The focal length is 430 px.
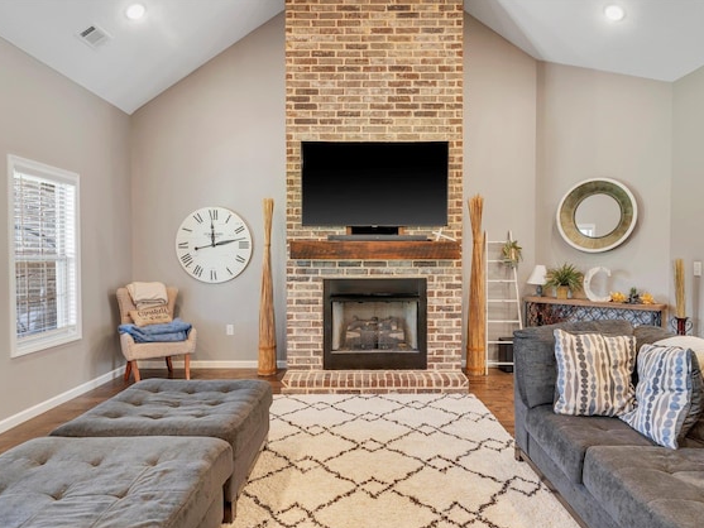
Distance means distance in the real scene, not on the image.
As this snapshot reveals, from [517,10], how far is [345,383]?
3854 mm

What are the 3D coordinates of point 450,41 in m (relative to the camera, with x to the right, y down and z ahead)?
(0.93, -2.09, 4.00)

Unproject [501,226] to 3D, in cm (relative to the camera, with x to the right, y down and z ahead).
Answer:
(166, -41, 470)

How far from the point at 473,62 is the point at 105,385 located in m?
5.05

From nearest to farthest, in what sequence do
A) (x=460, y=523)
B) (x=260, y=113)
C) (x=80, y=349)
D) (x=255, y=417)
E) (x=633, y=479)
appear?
(x=633, y=479) → (x=460, y=523) → (x=255, y=417) → (x=80, y=349) → (x=260, y=113)

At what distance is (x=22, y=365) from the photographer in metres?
3.33

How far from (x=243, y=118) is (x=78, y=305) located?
249cm

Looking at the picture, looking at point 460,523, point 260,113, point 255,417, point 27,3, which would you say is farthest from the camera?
point 260,113

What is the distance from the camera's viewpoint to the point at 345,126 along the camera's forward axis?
407cm

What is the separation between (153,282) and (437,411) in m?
3.32

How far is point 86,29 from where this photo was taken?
350 centimetres

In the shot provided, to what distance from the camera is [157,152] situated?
484cm

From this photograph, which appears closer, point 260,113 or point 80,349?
point 80,349

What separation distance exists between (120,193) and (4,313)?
1.83 metres

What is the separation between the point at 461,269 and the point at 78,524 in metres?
3.84

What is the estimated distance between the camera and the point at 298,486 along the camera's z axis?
2226mm

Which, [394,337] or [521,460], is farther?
[394,337]

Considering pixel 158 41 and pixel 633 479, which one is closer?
pixel 633 479

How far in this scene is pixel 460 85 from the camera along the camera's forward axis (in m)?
4.01

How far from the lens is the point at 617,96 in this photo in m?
4.40

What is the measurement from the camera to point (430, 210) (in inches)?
158

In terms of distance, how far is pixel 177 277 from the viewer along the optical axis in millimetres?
4830

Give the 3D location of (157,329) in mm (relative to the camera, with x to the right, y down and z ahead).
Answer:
(-1807, 607, 4085)
